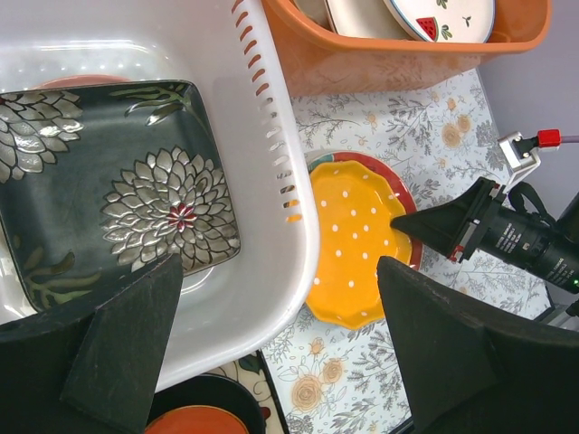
1. How far is the yellow plate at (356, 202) laterally from where the fingertips are? Round it.
Right: 9 centimetres
